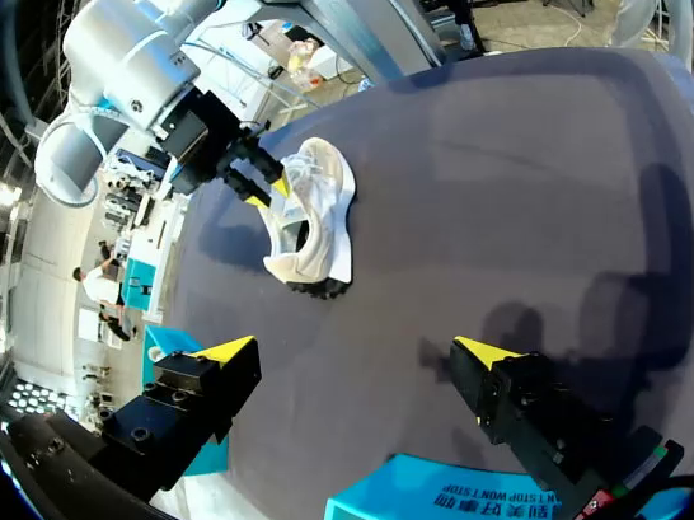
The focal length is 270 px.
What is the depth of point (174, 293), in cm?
83.7
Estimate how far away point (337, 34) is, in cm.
66.8
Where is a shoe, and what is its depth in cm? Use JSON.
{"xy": [328, 256], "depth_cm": 37.5}
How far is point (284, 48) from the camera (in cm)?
230.9
